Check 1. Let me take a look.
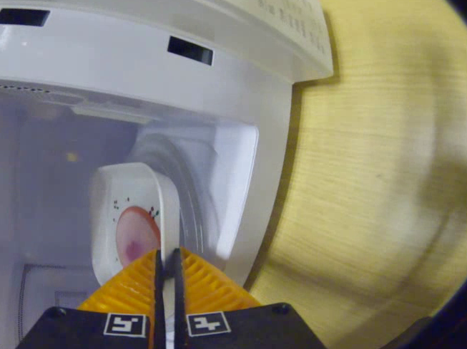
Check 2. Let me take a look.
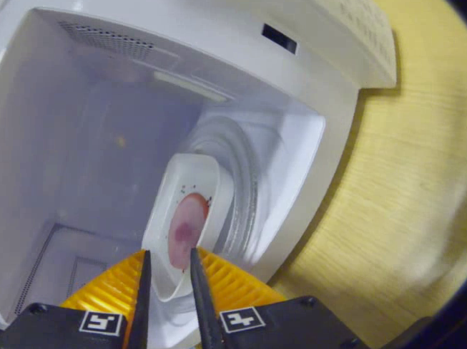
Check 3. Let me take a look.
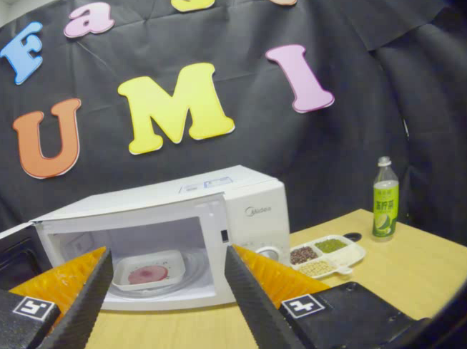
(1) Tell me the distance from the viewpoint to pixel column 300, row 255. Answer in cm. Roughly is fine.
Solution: About 52 cm
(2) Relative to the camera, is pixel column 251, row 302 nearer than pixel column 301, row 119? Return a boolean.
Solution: True
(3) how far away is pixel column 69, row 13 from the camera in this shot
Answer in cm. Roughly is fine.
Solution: About 57 cm
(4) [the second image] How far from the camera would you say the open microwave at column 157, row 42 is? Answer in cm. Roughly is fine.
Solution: About 9 cm
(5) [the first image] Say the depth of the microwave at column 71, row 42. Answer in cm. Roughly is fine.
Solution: About 6 cm
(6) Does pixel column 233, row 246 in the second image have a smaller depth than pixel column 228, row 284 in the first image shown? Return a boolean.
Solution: False
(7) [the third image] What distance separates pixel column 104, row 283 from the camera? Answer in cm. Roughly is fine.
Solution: About 11 cm
